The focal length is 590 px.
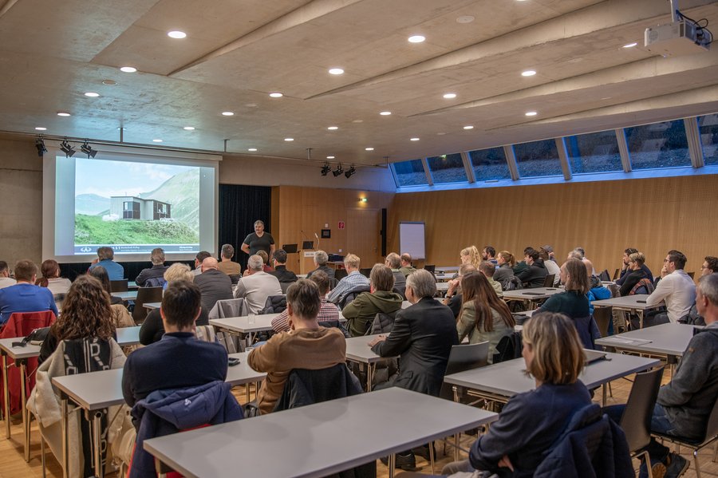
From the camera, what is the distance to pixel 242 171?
50.5 ft

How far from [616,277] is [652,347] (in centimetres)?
868

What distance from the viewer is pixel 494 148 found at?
1485cm

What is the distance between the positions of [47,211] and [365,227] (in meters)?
8.70

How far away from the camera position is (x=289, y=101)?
349 inches

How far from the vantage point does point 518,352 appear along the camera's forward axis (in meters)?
4.12

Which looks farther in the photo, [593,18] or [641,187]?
[641,187]

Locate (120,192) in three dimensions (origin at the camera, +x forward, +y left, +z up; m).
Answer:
(12.84, 5.20, 1.01)

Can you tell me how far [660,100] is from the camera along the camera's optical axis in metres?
9.09

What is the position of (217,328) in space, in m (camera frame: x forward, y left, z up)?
(6.01, 1.45, -0.91)

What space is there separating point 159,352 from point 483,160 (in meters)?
13.9

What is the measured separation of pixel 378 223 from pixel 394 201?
0.89 metres

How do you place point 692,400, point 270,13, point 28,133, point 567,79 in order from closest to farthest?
point 692,400, point 270,13, point 567,79, point 28,133

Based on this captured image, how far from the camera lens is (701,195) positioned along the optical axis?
1164 cm

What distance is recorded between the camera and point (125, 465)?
3.39 m

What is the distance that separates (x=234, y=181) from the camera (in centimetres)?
1531

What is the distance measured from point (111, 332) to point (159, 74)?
4669 mm

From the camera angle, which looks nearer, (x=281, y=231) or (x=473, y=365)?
(x=473, y=365)

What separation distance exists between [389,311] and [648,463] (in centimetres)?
233

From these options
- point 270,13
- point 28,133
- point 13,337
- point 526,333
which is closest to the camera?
point 526,333

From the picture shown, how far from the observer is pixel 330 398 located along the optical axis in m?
2.88

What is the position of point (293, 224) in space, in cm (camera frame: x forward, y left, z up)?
(1602, 177, 39)

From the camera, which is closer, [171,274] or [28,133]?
[171,274]
